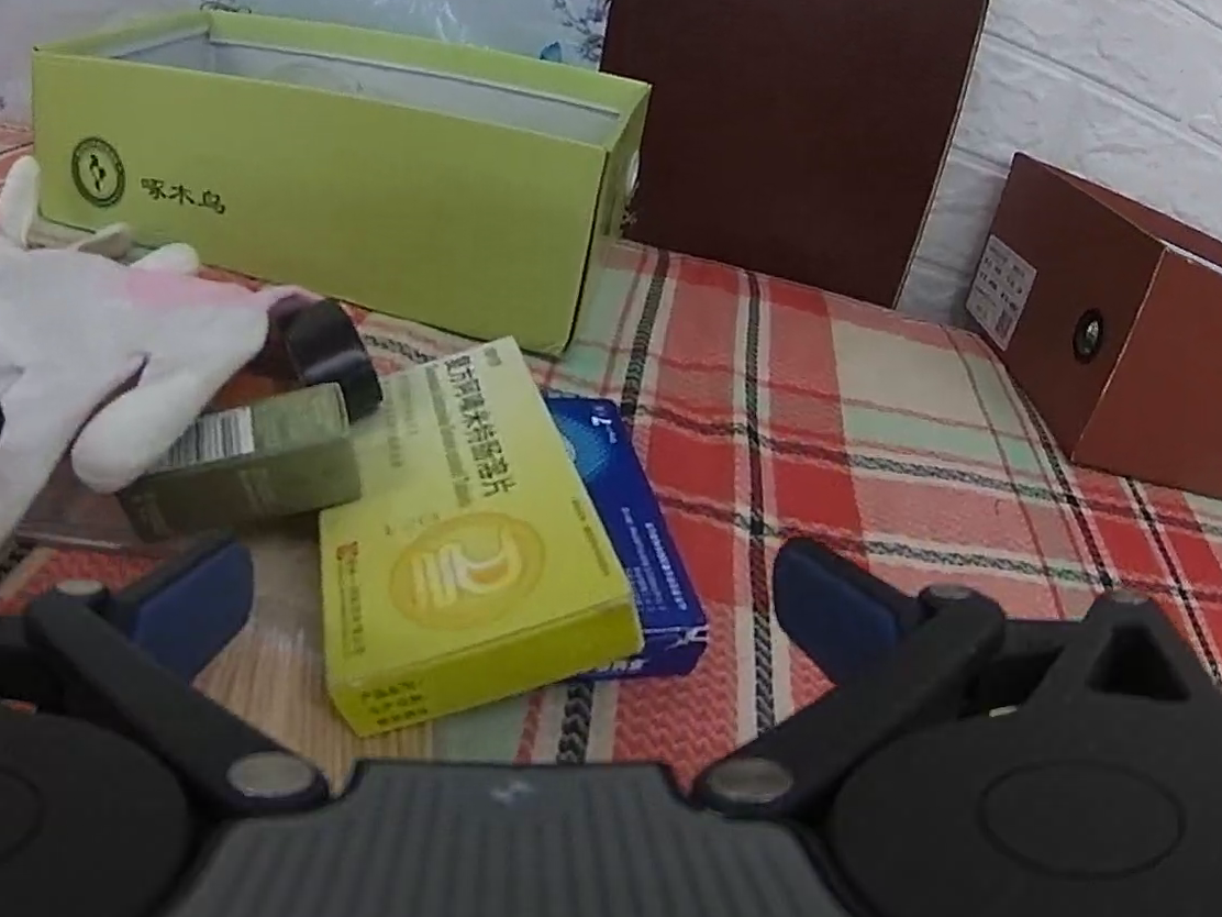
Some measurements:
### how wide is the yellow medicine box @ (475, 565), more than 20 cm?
No.

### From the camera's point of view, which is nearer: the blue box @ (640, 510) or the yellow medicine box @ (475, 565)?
The yellow medicine box.

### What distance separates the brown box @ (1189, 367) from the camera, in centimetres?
28.0 cm.

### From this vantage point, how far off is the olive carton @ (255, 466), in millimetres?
191 mm.

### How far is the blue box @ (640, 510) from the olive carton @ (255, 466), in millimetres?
109 mm.

